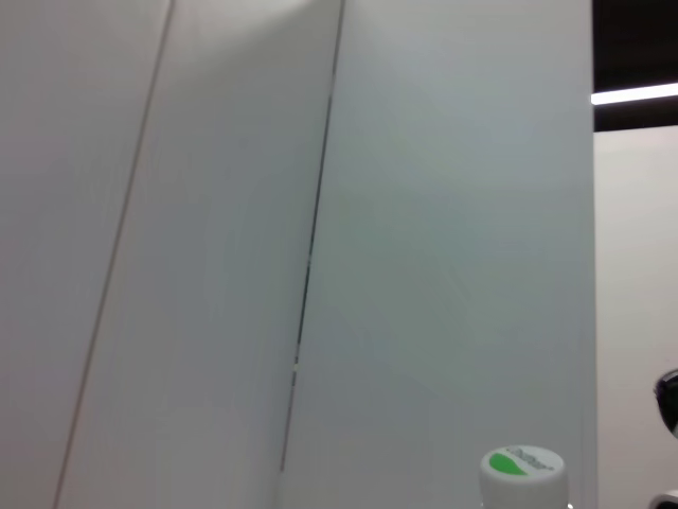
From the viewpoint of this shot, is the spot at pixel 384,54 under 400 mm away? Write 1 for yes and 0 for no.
0

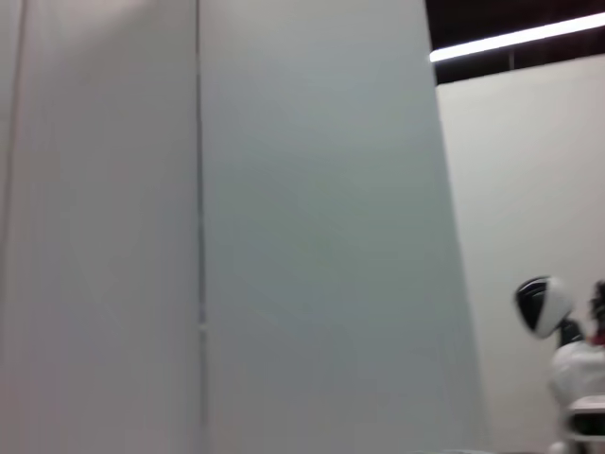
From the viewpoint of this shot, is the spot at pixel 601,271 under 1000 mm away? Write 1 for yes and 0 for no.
0

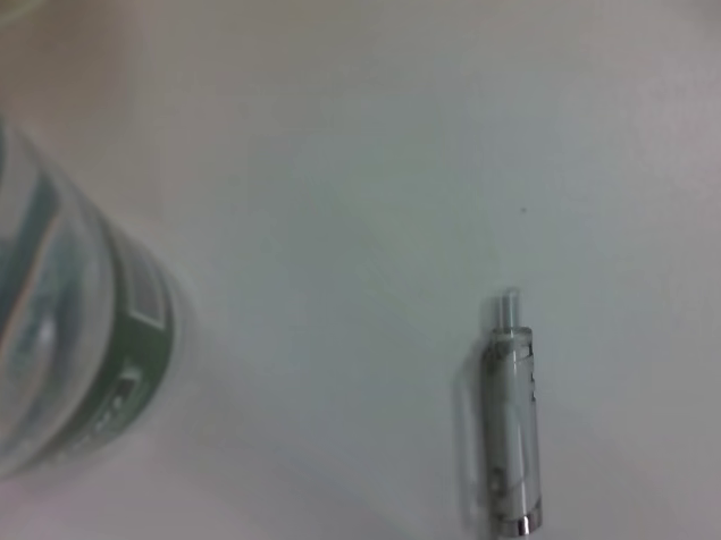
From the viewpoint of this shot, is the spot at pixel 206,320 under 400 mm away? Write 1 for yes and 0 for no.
1

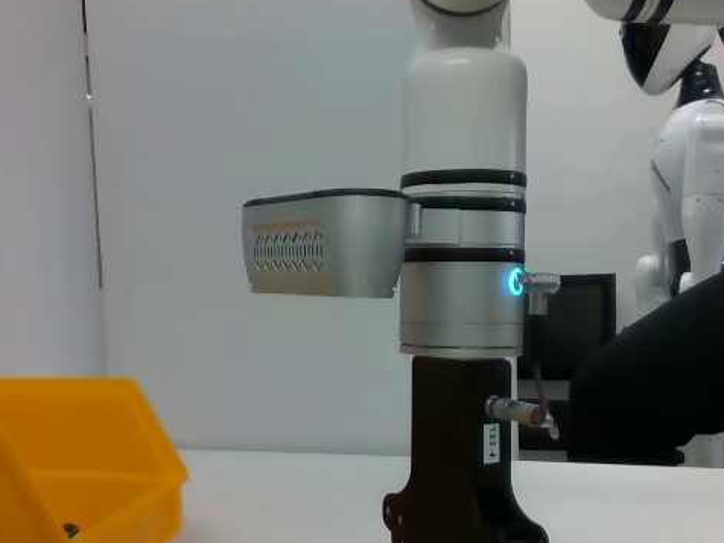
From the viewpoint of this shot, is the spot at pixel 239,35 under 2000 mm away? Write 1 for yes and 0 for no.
1

